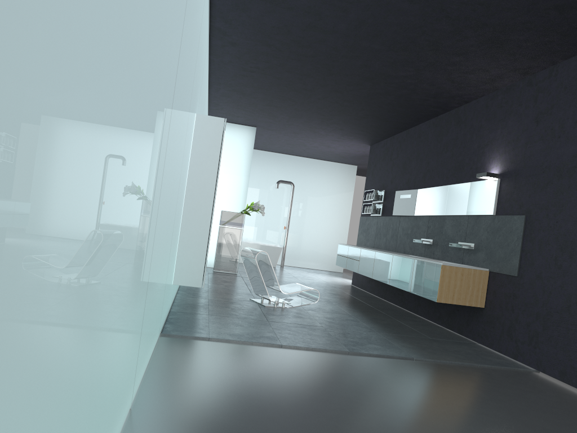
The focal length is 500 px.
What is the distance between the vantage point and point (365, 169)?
1813 centimetres

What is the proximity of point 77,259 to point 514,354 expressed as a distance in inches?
248

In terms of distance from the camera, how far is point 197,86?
591cm

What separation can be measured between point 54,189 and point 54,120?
15cm

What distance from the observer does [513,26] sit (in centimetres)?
545

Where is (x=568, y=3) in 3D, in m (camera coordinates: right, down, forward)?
(2.71, -2.16, 4.82)

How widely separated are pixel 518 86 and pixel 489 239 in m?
2.21

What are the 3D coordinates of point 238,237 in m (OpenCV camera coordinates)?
(-1.23, 0.24, 12.19)

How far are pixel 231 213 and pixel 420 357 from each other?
7232mm

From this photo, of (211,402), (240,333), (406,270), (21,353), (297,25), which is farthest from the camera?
(406,270)

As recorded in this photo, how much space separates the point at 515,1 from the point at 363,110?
197 inches

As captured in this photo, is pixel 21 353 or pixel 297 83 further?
pixel 297 83

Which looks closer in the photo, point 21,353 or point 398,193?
point 21,353

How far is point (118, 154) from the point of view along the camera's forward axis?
5.44ft

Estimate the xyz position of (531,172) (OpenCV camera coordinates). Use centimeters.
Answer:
(317, -72, 653)

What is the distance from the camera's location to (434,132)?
9.61m

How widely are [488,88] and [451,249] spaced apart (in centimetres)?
260

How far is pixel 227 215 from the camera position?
12.1 metres

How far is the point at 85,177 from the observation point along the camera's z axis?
1.27 m

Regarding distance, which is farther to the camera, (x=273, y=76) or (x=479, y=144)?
(x=273, y=76)

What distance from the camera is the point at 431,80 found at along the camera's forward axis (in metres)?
7.56

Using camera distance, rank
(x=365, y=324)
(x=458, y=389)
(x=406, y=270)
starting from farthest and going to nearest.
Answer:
(x=406, y=270) → (x=365, y=324) → (x=458, y=389)

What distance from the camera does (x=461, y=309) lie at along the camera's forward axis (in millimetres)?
7760
